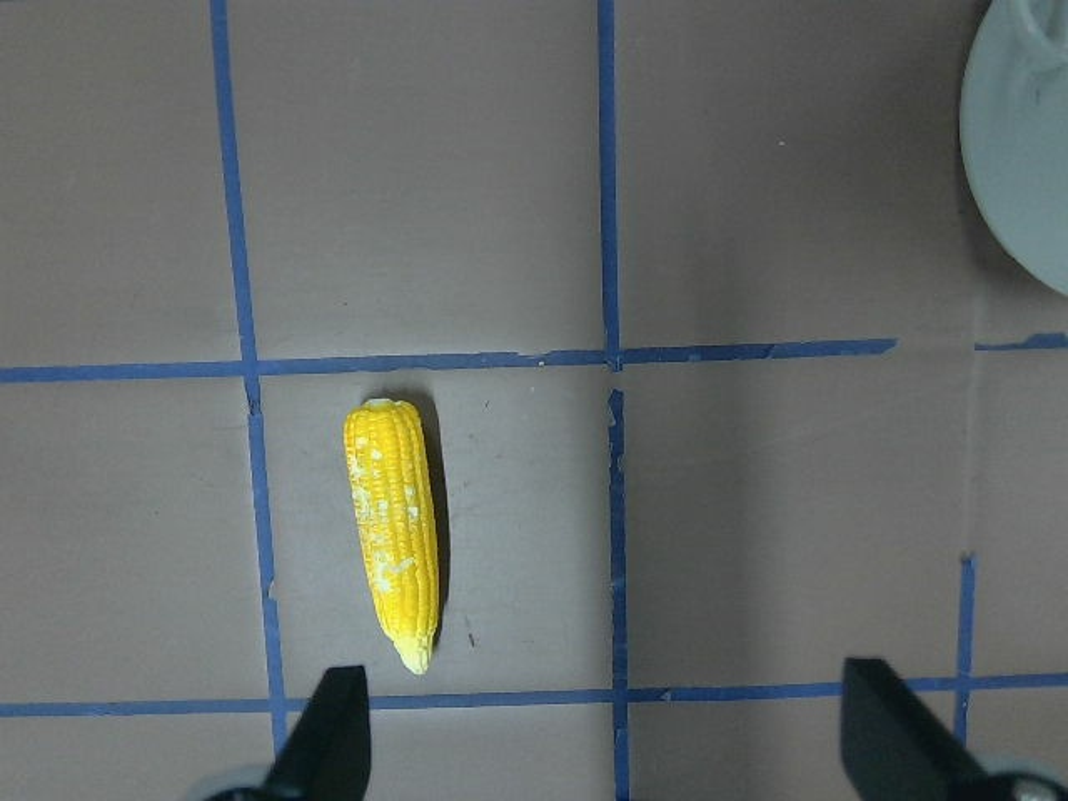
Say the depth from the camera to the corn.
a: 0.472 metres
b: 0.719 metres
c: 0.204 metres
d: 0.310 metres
a: 0.472 metres
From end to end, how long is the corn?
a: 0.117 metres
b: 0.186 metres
b: 0.186 metres
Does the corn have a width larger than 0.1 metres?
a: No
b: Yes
a: No
